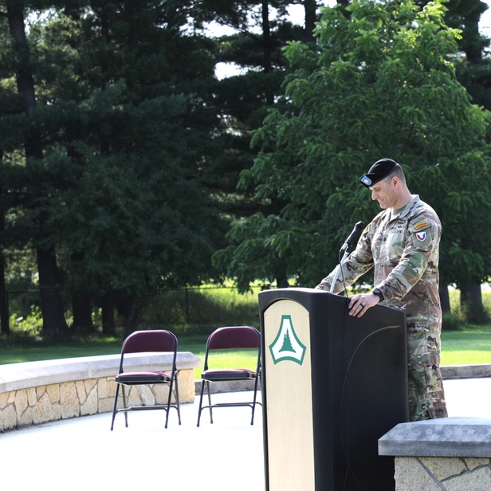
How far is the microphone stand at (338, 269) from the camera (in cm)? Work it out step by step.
Edge pixels: (346, 245), (344, 295)
Physical size ~ 27.4 cm
Size in the image = sqrt((346 - 344)**2 + (295 - 245)**2) = 50 px
Focal length ~ 1790 px
Distance from the camera = focal length * physical size / size in the image = 1790 * 27.4 / 50 = 980.9 cm
